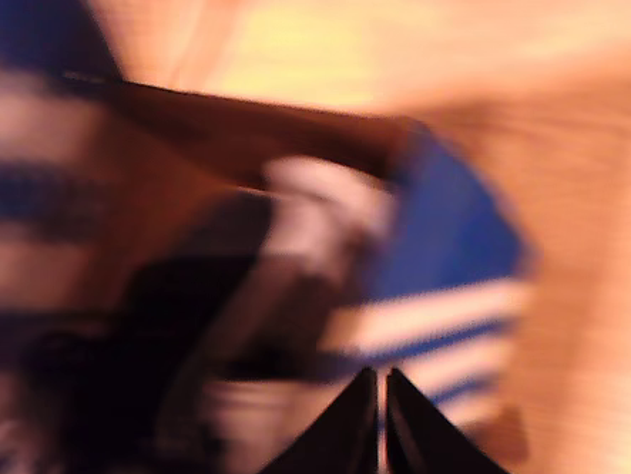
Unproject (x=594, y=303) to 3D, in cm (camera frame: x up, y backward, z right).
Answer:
(-2.8, -26.6, 11.8)

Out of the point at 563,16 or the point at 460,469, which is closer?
the point at 460,469

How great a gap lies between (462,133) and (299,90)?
0.413 feet

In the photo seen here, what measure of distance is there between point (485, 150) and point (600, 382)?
130mm

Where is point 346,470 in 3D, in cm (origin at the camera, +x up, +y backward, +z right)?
(-3.2, -8.9, 0.4)

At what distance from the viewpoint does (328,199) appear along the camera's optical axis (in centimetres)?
31.4

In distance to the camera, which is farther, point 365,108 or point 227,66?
point 227,66

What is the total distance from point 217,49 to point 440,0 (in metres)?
0.178

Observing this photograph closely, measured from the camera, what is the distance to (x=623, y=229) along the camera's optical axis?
0.271 m

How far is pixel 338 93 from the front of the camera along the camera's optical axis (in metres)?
0.400

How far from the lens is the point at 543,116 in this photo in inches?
12.38

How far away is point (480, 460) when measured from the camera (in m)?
0.090

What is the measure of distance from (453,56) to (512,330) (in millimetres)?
165

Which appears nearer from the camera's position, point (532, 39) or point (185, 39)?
point (532, 39)

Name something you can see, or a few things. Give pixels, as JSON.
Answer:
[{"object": "dark shoe", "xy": [163, 332]}]

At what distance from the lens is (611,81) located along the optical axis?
301 millimetres

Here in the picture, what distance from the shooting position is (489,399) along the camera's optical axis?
0.901 ft

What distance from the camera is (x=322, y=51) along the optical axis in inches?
16.59
